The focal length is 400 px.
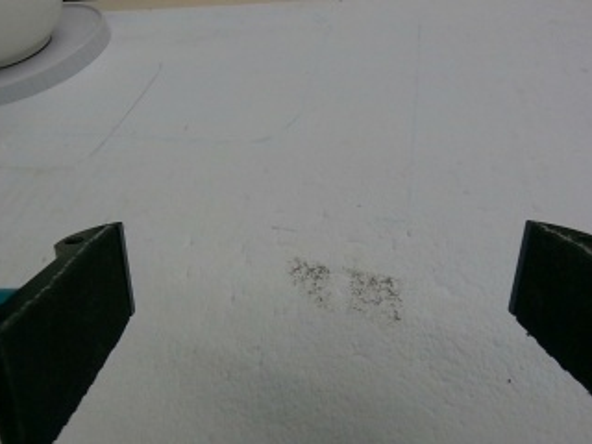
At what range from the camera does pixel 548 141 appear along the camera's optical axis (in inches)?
8.74

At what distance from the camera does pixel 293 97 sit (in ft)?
0.91

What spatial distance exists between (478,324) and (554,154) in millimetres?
112

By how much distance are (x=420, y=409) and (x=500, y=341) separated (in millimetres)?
42

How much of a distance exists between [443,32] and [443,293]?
0.738ft

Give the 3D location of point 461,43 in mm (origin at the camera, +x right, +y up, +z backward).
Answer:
(119, 129, -294)

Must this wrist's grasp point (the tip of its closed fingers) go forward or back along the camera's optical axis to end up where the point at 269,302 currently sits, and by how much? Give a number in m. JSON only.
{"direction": "forward", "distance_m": 0.066}

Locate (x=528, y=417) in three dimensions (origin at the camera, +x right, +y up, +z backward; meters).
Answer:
(0.079, -0.067, -0.140)

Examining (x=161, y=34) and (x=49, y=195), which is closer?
(x=49, y=195)

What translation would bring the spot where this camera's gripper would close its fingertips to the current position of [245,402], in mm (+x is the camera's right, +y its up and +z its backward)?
(-23, -62, -39)

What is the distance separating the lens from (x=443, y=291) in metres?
0.17

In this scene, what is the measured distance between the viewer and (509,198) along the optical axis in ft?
0.66

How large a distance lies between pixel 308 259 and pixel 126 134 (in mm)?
168

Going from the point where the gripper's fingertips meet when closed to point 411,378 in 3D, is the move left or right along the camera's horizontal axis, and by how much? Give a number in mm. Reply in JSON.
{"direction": "right", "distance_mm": 39}

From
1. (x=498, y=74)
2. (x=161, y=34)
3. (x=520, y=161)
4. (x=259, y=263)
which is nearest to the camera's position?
(x=259, y=263)

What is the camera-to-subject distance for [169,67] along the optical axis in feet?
1.07

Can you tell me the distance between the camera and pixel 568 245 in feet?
0.26

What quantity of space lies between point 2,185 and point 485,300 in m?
0.29

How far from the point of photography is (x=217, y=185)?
230mm

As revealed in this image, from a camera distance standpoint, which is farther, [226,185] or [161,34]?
[161,34]

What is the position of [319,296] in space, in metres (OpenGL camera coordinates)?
(0.010, -0.033, -0.177)

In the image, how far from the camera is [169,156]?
0.25 meters

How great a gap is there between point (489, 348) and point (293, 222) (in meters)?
0.10

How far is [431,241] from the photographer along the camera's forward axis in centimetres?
18.9

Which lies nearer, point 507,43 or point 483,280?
point 483,280

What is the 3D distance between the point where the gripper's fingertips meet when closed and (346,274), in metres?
0.07

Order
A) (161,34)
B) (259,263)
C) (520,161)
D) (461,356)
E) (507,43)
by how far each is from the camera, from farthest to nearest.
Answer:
(161,34)
(507,43)
(520,161)
(259,263)
(461,356)
